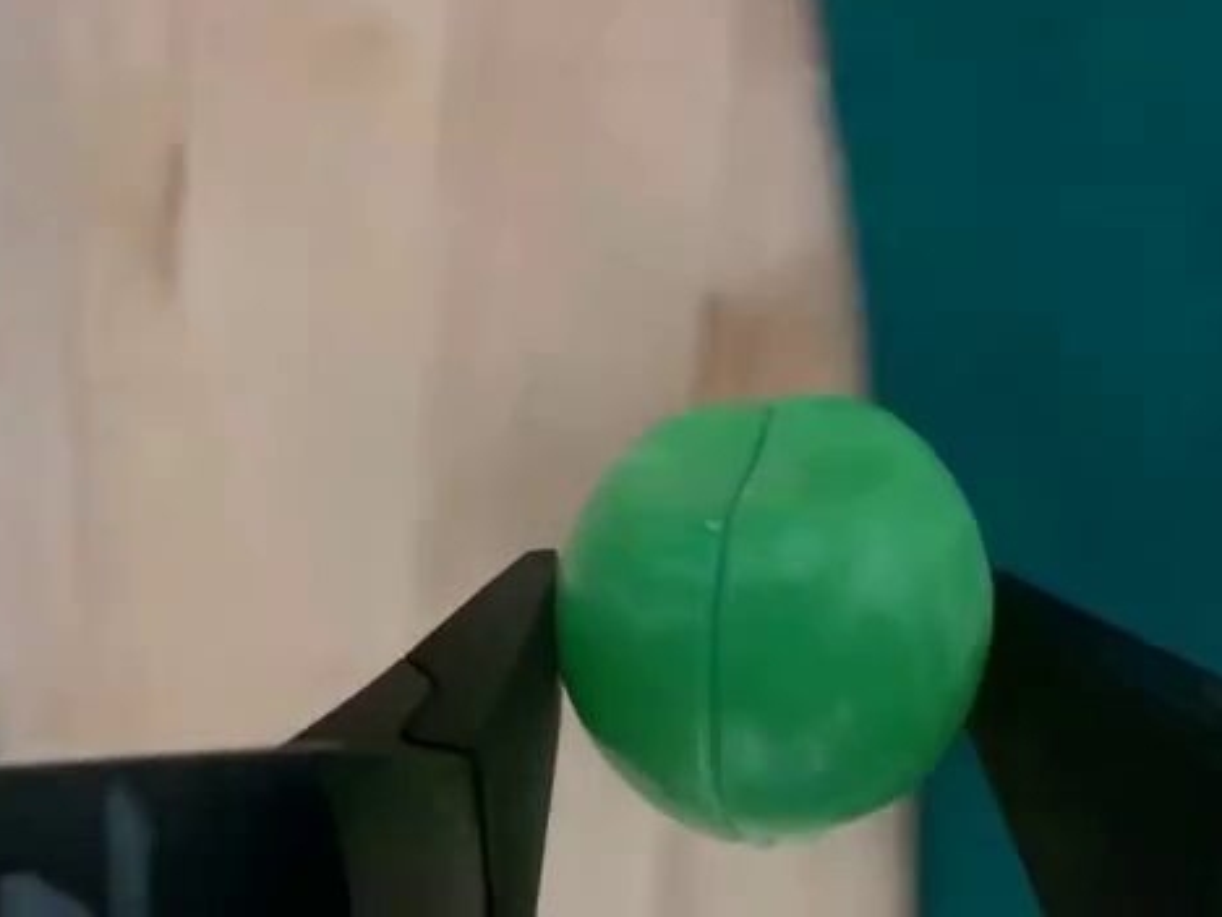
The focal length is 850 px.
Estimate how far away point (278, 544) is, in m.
0.15
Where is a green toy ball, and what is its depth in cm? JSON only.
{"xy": [774, 589], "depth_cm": 7.7}
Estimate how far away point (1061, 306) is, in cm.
12.7
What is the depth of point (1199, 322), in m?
0.12
